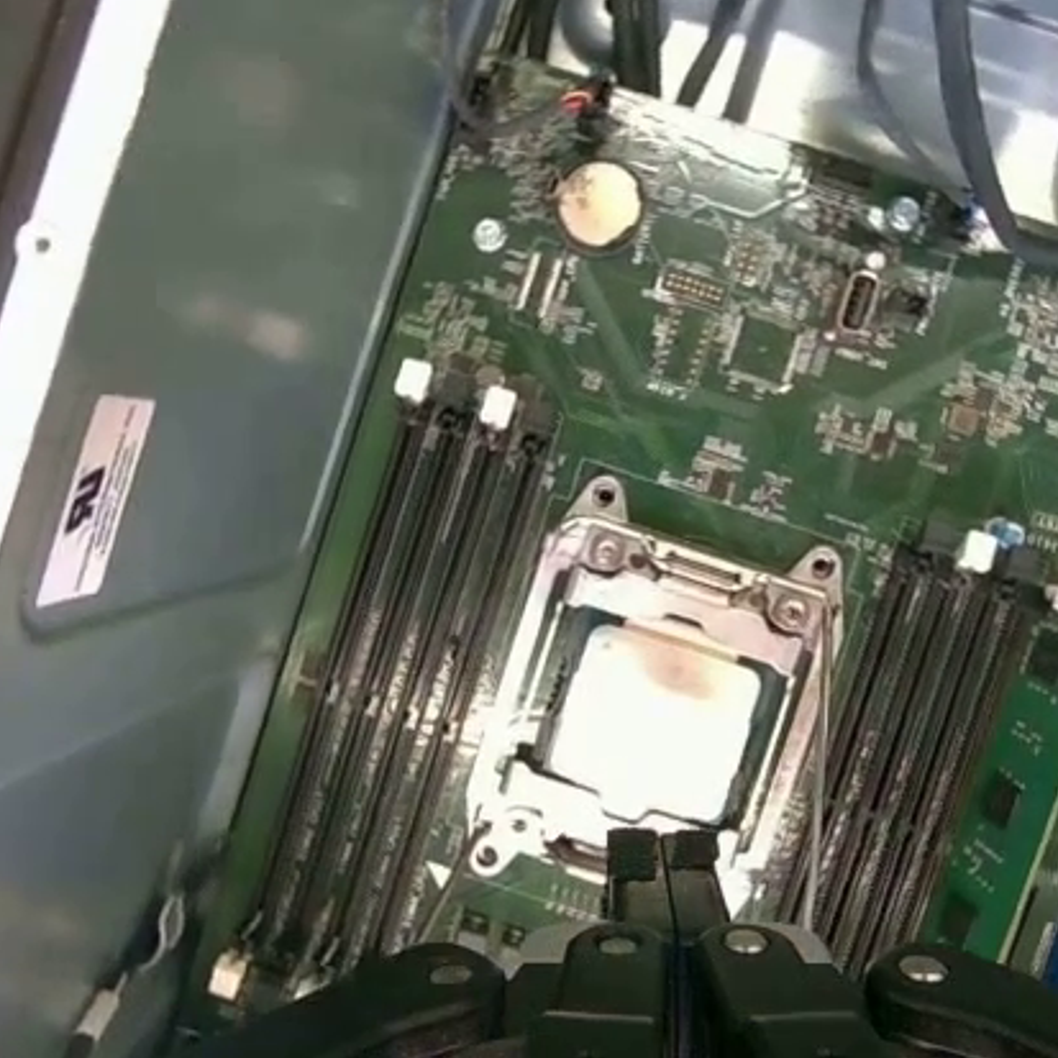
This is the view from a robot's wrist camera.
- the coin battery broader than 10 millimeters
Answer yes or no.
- Yes.
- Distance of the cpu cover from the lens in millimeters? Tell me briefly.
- In camera coordinates, the cpu cover has a depth of 243 millimeters.
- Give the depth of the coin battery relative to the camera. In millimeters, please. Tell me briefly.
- From the lens, the coin battery is about 242 millimeters away.
